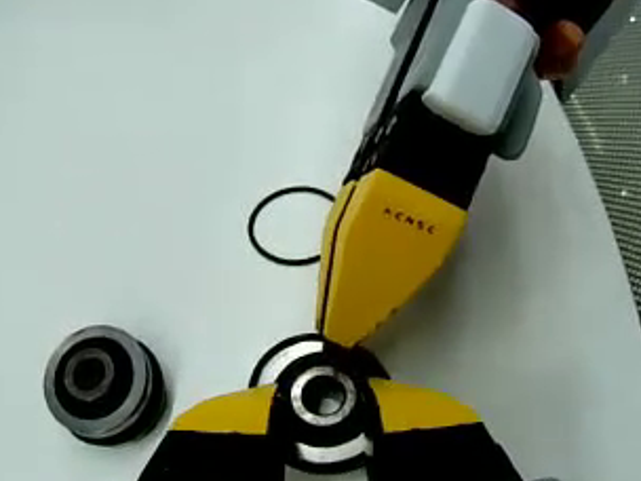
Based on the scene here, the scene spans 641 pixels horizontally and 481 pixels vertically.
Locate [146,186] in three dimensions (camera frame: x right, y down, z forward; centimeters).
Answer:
(-8.8, -2.6, 21.4)

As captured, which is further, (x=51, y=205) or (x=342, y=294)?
(x=51, y=205)

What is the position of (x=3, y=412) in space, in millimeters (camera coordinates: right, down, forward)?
(-125, 74, 137)

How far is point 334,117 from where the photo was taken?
0.794 ft

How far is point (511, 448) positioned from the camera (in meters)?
0.13

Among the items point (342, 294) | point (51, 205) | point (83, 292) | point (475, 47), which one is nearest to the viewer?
point (475, 47)

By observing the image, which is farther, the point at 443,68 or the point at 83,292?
the point at 83,292

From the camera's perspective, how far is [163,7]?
37.2 centimetres

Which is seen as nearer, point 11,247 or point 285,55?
point 11,247

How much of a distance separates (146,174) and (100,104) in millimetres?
93

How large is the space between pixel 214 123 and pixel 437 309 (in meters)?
0.16

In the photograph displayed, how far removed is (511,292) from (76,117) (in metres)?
0.28

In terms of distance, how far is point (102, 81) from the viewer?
0.29 meters

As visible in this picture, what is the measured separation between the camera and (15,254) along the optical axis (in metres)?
0.19

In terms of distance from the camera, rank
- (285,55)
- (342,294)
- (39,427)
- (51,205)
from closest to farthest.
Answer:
(342,294) → (39,427) → (51,205) → (285,55)

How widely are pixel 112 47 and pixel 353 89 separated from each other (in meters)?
0.22

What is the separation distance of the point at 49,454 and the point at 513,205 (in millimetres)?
221

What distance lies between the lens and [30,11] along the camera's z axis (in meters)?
0.43

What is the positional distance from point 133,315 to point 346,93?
0.17 metres

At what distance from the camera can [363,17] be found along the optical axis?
0.33 m

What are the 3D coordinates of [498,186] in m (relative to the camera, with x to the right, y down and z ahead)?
(0.086, -0.024, 0.203)

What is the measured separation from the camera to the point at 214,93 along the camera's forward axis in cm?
26.4

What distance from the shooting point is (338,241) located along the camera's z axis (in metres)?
0.12
